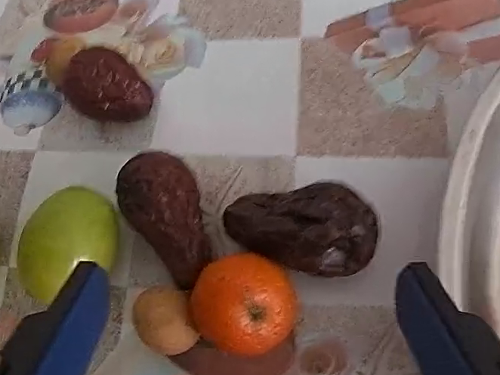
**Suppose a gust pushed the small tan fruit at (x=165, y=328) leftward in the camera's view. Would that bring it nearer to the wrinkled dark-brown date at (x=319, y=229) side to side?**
No

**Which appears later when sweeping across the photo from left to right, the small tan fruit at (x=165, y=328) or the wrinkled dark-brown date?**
The wrinkled dark-brown date

